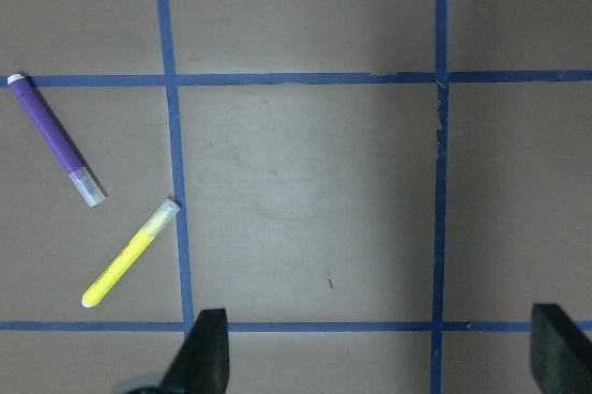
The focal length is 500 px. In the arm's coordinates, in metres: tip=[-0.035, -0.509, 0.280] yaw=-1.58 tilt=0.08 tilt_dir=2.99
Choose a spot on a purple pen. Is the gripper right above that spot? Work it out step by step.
Purple pen: pixel (17, 82)
Where the gripper would land: (355, 144)
Error right in the image ≈ -0.293 m
Error up in the image ≈ 0.056 m
Image right, in the arm's axes = (cos(yaw), sin(yaw)) = (cos(-1.58), sin(-1.58)) = (-0.009, -1.000)
Image up, in the arm's axes = (-sin(yaw), cos(yaw)) = (1.000, -0.009)
Move = error right × image right + error up × image up = -0.293 × (-0.009, -1.000) + 0.056 × (1.000, -0.009) = (0.059, 0.292) m
New position = tip + move = (-0.035, -0.509) + (0.059, 0.292) = (0.024, -0.217) m
Length of the move = √(0.059² + 0.292²) = 0.298 m
Lined up (within 0.02 m)? 0.298 ≥ 0.02, so no
